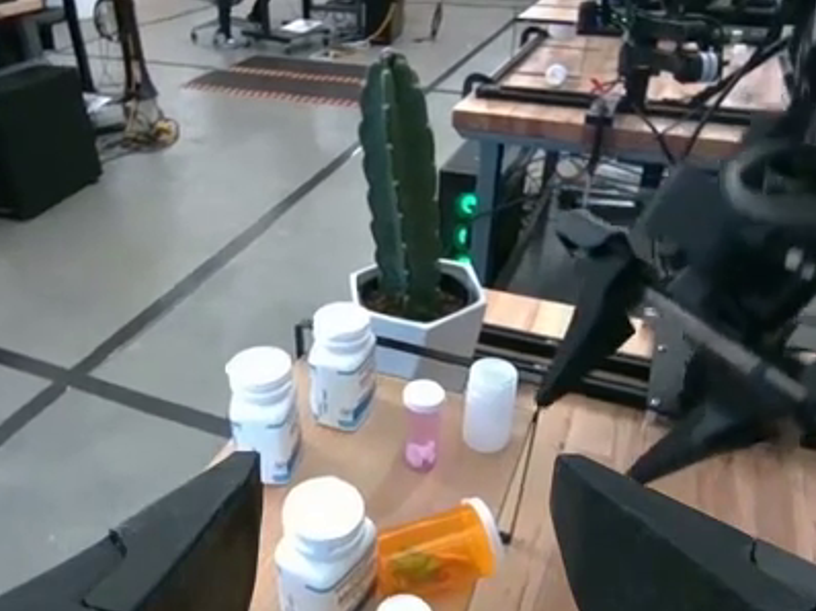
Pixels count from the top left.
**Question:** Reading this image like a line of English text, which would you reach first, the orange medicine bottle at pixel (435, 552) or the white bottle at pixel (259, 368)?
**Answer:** The white bottle

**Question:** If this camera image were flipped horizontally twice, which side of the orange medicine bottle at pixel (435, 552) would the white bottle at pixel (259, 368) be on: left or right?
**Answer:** Left

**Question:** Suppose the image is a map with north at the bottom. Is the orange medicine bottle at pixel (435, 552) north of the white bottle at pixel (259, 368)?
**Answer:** Yes

